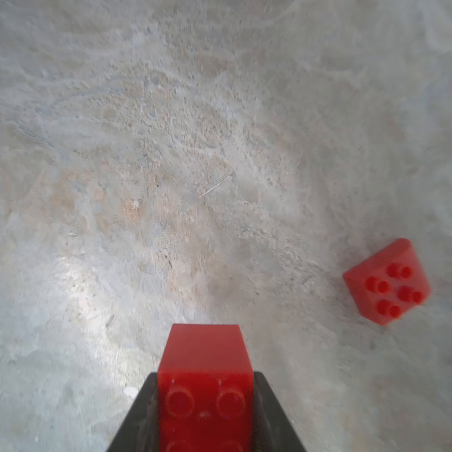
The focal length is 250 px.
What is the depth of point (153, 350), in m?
0.166
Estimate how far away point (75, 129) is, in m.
0.156
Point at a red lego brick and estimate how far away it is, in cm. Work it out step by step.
Position in the image: (206, 371)
Edges: (158, 387), (252, 387)
Apparent size = 252 - 158 = 94 px
Real size ≈ 3.0 cm
Depth = focal length * real size / apparent size = 250 * 3.0 / 94 = 8.0 cm
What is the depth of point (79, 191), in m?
0.158
